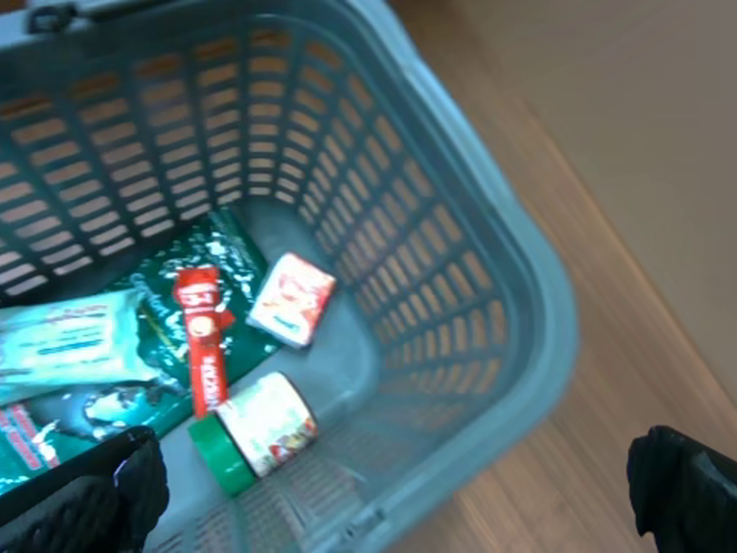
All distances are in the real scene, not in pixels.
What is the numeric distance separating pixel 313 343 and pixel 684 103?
17.77 inches

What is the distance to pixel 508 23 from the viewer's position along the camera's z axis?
25.13 inches

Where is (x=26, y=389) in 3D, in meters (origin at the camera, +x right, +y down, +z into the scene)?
(-0.258, 0.086, 0.396)

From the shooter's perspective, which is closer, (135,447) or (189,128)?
(135,447)

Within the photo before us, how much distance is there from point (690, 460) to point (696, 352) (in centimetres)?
66.2

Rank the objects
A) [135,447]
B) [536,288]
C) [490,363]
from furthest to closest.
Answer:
[490,363] → [536,288] → [135,447]

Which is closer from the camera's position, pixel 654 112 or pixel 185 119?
pixel 185 119

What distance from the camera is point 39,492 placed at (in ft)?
0.236

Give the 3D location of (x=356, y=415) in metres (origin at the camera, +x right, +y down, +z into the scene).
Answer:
(-0.009, 0.125, 0.449)

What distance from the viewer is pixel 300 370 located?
0.474 metres

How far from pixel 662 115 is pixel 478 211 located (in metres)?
0.367

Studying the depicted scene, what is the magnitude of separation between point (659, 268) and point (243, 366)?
0.520 metres

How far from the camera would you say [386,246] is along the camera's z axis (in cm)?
39.7

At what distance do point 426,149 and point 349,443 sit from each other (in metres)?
0.220

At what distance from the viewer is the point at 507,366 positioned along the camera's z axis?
28.8 centimetres

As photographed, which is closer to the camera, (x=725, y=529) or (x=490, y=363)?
(x=725, y=529)

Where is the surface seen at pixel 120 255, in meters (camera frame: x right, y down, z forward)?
(-0.215, -0.018, 0.451)

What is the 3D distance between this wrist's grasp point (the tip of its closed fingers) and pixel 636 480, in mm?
47

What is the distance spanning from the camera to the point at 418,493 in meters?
0.225

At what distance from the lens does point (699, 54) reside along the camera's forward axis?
0.456 metres

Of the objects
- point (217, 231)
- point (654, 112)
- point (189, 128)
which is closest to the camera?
point (189, 128)

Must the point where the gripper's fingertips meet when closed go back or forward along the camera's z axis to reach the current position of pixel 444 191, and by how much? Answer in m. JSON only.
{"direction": "forward", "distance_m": 0.214}

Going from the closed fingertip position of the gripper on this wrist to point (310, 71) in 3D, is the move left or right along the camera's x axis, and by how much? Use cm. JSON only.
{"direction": "left", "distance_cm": 4.5}

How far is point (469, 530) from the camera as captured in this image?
492mm

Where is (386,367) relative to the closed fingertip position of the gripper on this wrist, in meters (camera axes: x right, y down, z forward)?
(0.011, 0.053, 0.380)

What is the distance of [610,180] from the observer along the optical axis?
2.021 feet

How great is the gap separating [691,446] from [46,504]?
0.098 meters
